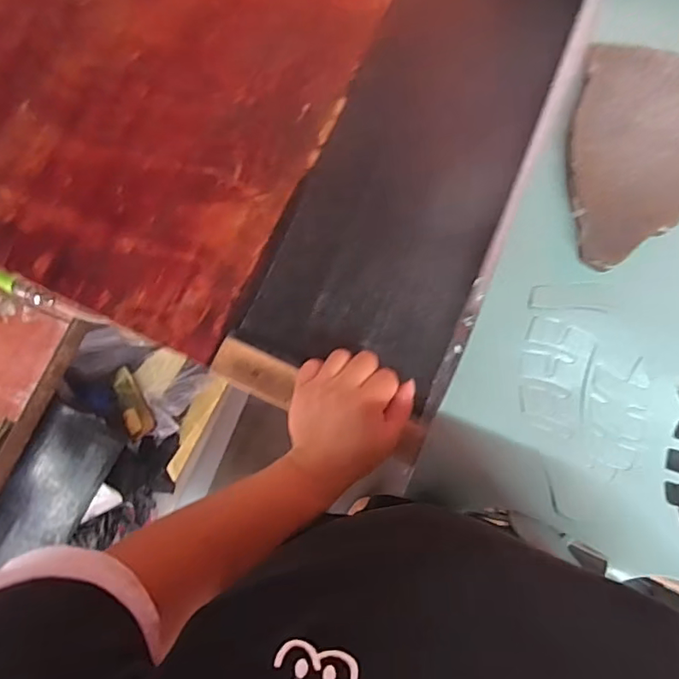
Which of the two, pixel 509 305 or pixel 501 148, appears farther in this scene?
pixel 501 148

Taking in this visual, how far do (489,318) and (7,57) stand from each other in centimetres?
52.0

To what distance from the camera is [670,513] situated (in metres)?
0.407

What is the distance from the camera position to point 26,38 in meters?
0.543

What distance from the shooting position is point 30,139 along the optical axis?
1.684 ft

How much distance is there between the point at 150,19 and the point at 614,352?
1.756 feet

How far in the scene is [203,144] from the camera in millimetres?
509

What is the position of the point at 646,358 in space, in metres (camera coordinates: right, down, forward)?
(0.251, 0.017, 0.429)

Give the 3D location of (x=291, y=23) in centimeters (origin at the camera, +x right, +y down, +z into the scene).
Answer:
(-4.6, -30.4, 53.6)

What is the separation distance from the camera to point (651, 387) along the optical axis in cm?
42.7

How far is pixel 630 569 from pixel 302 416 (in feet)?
0.921

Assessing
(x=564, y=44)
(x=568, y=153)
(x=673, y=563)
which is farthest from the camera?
(x=564, y=44)

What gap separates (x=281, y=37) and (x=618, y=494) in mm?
513

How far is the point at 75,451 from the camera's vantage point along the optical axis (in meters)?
1.127

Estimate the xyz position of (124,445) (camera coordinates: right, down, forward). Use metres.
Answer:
(-0.476, 0.241, 1.184)

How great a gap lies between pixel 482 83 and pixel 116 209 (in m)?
0.361

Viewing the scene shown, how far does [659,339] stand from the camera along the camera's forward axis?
0.428 metres

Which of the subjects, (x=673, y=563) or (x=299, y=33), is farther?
(x=299, y=33)

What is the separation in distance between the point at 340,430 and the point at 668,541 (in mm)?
271

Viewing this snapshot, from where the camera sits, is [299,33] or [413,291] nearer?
[413,291]

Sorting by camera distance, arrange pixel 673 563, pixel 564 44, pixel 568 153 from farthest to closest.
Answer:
pixel 564 44, pixel 568 153, pixel 673 563

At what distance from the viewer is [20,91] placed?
0.529 metres

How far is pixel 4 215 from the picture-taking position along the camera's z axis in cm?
49.9
